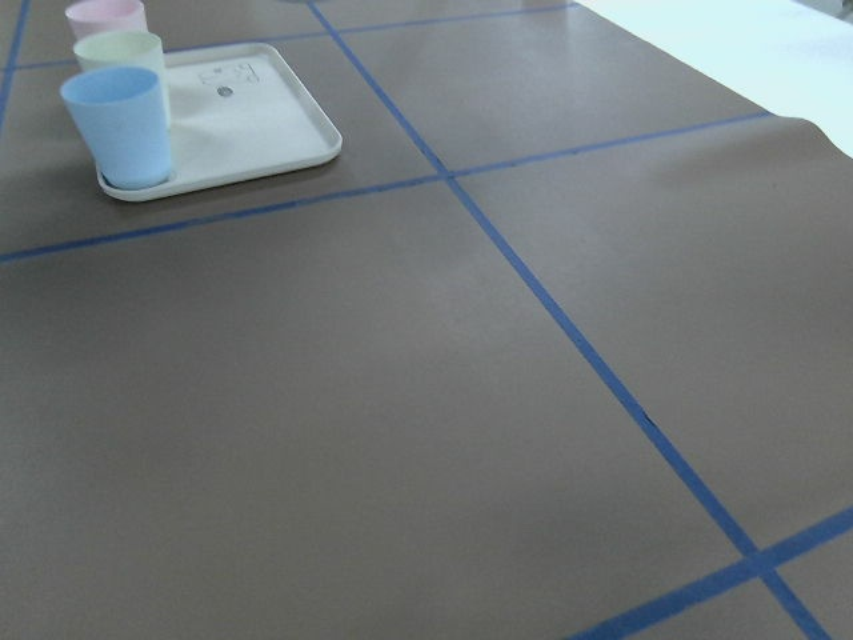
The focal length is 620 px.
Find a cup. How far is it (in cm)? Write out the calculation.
Position in the image: (113, 103)
Edges: (106, 69), (127, 188)
Span in pixels = √((127 - 106)² + (188 - 69)²) = 121 px
Real span ≈ 10.0 cm
Depth = focal length × real span / span in pixels = 620 × 10.0 / 121 = 51.2 cm
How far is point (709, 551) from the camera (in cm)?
31.3
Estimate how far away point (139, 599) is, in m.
0.288
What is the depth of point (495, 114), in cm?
67.5
